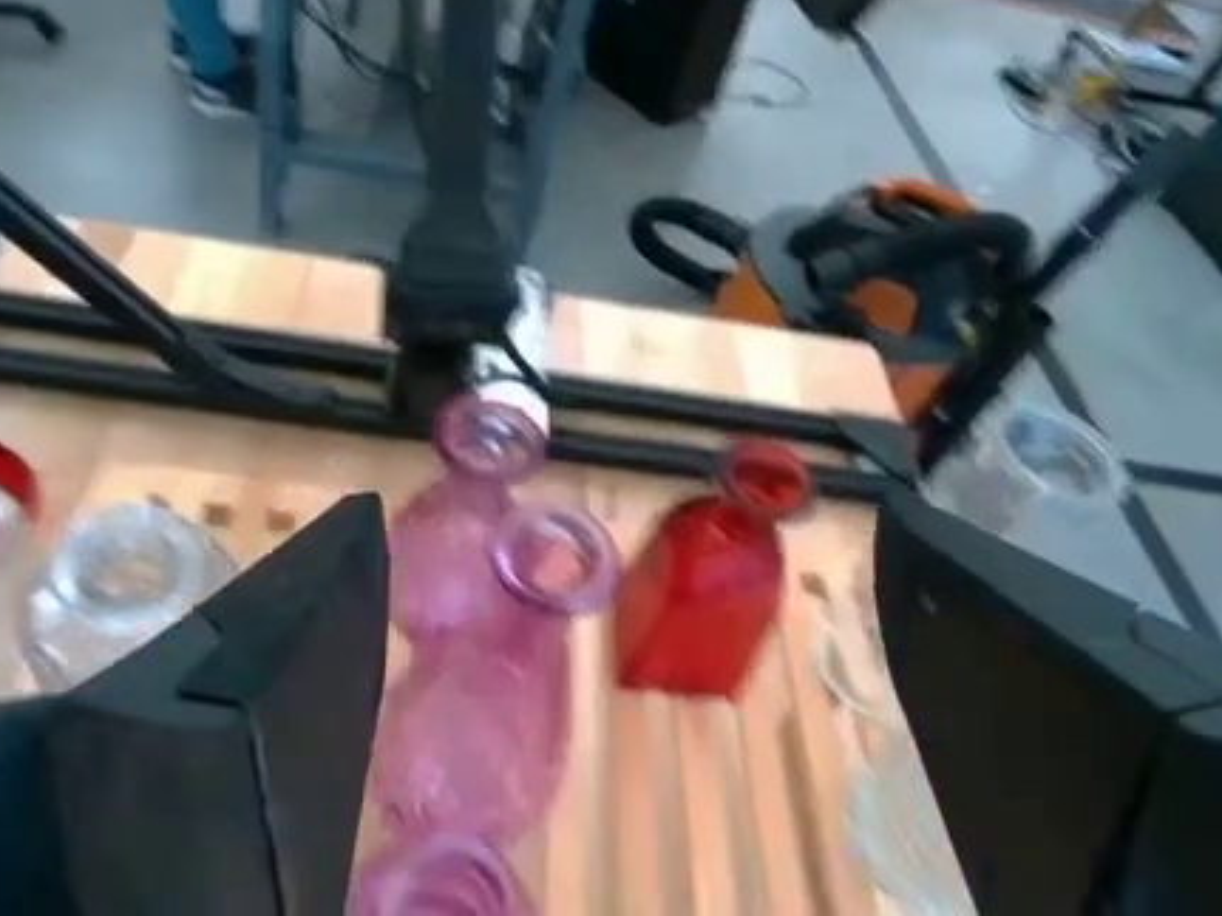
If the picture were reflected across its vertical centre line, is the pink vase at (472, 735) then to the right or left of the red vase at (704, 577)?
right
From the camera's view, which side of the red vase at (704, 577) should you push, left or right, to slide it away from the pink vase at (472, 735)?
left
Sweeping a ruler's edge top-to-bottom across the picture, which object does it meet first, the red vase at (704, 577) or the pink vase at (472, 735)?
the red vase
